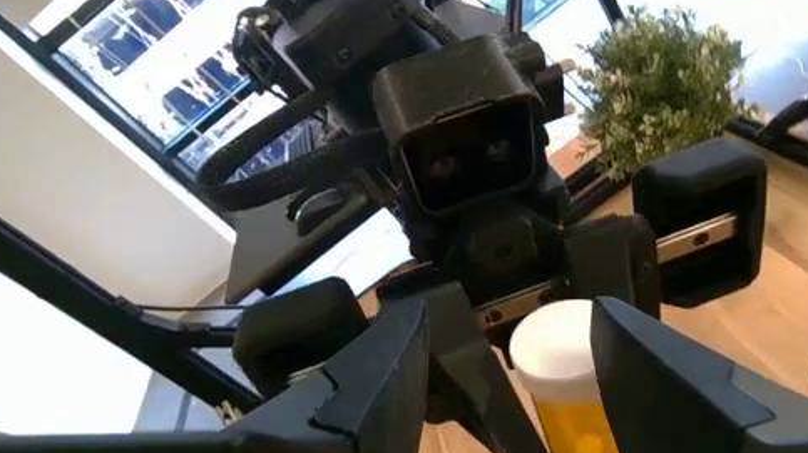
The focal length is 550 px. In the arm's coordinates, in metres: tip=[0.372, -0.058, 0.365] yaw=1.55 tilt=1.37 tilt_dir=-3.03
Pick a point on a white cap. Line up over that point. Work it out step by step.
White cap: pixel (551, 353)
Where the gripper would land: (546, 349)
Offset right in the image ≈ 0.000 m
Offset up in the image ≈ 0.000 m
Image right, in the arm's axes = (cos(yaw), sin(yaw)) = (cos(1.55), sin(1.55)) = (0.021, 1.000)
Image up, in the arm's axes = (-sin(yaw), cos(yaw)) = (-1.000, 0.021)
Move = offset right × image right + offset up × image up = 0.000 × (0.021, 1.000) + 0.000 × (-1.000, 0.021) = (0.000, 0.000) m
Target = tip + move = (0.372, -0.058) + (0.000, 0.000) = (0.372, -0.058) m
Length of the move = √(0.000² + 0.000²) = 0.000 m
Lined up already (within 0.02 m)? 0.000 < 0.02, so yes
